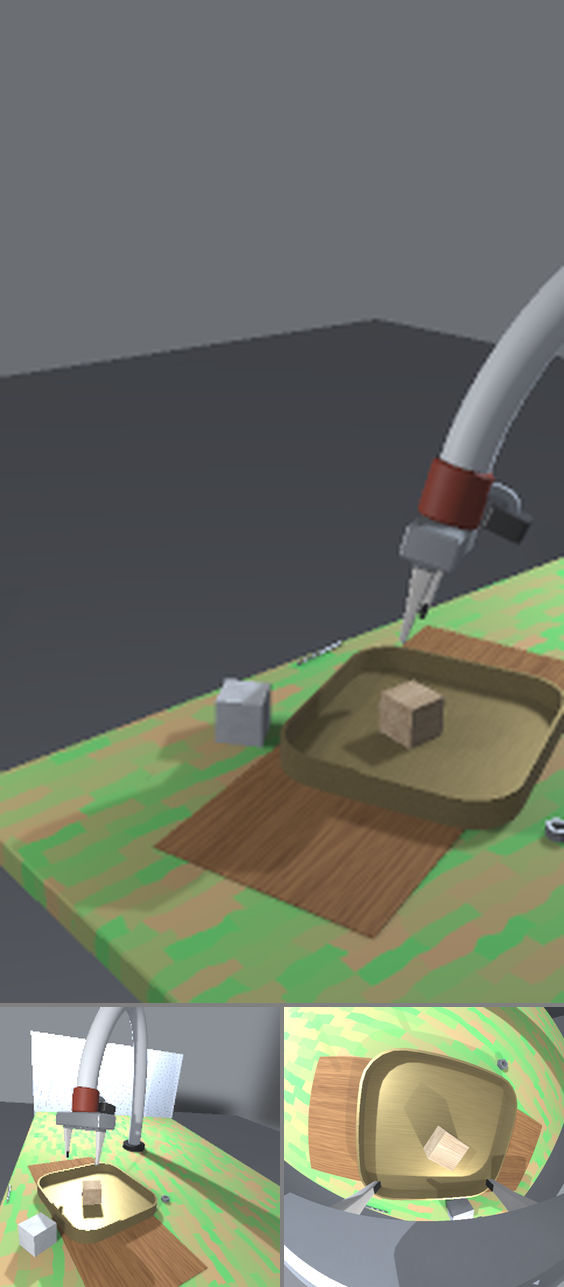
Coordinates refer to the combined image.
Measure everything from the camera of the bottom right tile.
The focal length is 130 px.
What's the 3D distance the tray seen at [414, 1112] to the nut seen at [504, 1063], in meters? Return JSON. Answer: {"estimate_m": 0.196}
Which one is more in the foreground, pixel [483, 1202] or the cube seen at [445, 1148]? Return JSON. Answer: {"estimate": "cube seen at [445, 1148]"}
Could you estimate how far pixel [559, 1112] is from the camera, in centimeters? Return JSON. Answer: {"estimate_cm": 24.3}
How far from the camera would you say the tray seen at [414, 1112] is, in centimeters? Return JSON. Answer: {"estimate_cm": 18.8}
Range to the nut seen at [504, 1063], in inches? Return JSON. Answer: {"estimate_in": 6.9}
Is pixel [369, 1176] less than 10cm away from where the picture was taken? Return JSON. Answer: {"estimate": false}
